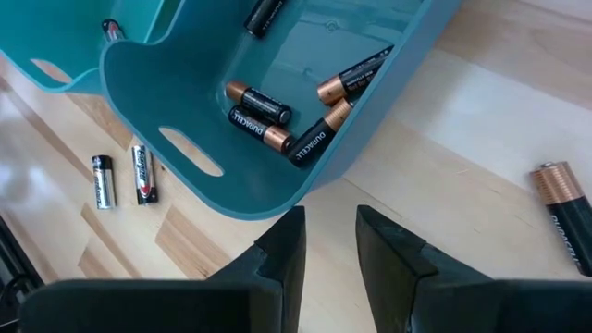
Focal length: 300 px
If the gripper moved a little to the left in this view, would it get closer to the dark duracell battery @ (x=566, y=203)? no
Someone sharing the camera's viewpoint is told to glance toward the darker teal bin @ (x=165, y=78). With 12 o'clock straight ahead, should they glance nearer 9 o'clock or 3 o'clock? 9 o'clock
